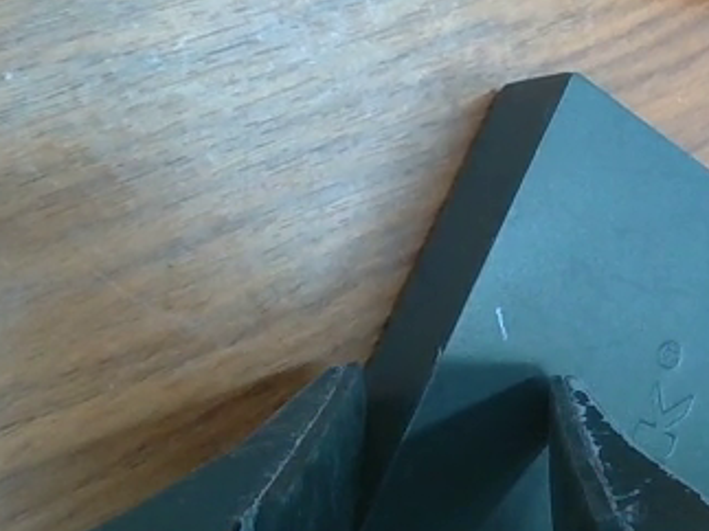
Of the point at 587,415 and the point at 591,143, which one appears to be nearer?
the point at 587,415

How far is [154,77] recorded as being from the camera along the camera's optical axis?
148 mm

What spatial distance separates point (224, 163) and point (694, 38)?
4.23 inches

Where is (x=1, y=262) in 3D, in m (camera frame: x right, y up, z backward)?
(-0.054, 0.001, -0.143)

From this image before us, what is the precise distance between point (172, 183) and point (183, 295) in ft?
0.062

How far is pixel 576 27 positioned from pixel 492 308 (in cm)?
6.8

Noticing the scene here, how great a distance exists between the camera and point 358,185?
0.160 m

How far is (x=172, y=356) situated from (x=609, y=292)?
0.252ft

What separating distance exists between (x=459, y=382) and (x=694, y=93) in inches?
3.65

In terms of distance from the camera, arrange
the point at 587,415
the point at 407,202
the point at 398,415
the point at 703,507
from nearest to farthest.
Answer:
the point at 703,507 → the point at 587,415 → the point at 398,415 → the point at 407,202

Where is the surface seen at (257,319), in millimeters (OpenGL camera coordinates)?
(-16, -9, -157)

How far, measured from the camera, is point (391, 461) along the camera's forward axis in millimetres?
139

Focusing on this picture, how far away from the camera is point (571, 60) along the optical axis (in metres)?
0.173

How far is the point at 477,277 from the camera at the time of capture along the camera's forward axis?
142 millimetres

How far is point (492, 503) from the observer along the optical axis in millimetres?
145

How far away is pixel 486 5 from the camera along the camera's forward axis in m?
0.165

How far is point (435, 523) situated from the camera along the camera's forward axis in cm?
14.2

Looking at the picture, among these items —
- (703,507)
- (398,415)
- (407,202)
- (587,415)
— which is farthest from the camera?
(407,202)

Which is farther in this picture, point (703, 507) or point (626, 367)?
point (626, 367)

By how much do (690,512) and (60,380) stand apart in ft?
0.339

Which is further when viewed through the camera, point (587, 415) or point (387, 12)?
point (387, 12)

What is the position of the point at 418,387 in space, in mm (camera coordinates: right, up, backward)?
(11, -20, -142)

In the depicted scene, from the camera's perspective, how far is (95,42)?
0.145 m
